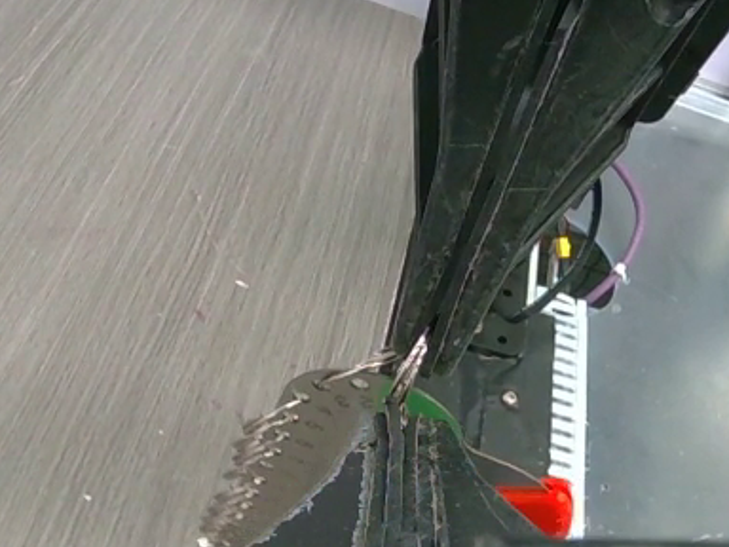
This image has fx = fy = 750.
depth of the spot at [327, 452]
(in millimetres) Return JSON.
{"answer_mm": 169}
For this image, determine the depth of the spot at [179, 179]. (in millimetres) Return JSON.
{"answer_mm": 516}
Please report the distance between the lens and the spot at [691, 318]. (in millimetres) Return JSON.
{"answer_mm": 535}
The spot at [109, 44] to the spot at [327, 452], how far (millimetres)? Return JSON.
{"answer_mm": 500}
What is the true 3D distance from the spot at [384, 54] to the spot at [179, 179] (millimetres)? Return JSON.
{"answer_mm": 235}
